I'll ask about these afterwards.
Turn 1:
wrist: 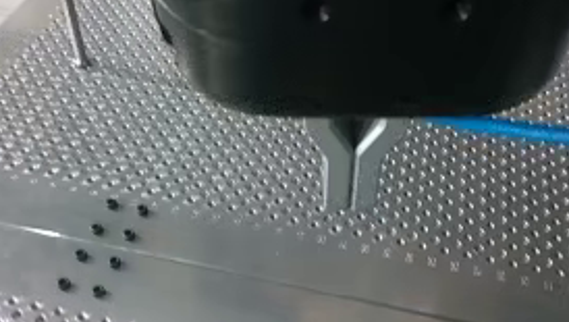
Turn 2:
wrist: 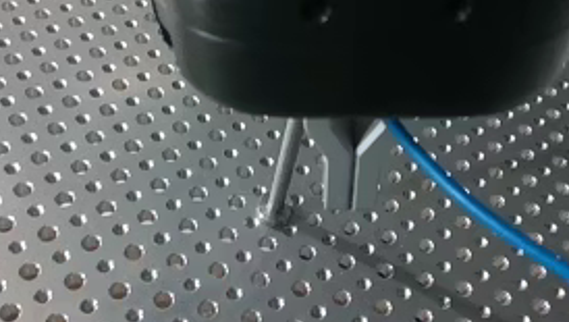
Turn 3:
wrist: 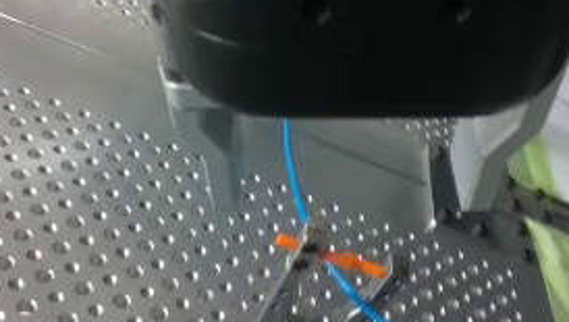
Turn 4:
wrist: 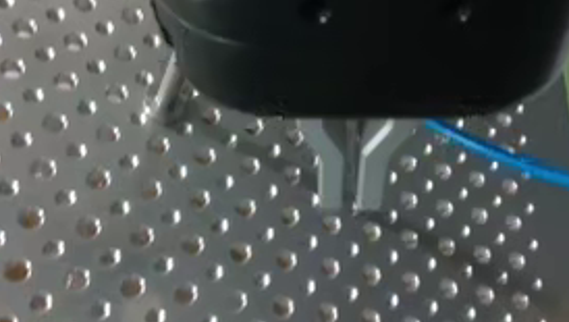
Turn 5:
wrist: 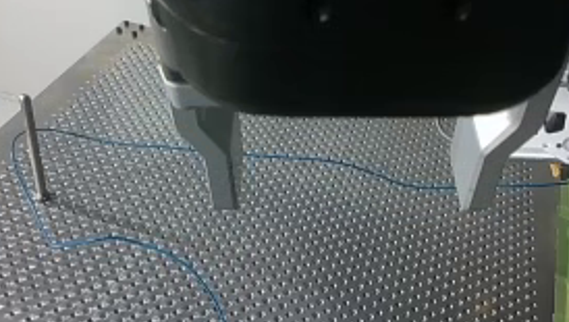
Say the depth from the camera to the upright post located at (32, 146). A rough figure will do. 77cm
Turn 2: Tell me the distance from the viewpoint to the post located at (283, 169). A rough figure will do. 29cm
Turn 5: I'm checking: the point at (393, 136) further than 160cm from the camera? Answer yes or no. no
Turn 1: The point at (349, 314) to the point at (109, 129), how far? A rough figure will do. 32cm
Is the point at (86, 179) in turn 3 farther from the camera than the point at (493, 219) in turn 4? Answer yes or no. yes
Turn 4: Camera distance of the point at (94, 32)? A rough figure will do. 27cm
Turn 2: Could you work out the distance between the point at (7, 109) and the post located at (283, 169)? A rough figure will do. 16cm
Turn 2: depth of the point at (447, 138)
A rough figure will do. 37cm
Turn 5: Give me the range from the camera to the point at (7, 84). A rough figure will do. 203cm
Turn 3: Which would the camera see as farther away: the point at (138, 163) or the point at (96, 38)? the point at (96, 38)
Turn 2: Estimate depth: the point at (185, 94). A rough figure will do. 36cm
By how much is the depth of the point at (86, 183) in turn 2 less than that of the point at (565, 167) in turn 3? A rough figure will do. 30cm
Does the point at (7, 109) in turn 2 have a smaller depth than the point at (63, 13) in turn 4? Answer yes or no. no
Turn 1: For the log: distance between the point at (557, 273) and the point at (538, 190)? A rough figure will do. 10cm
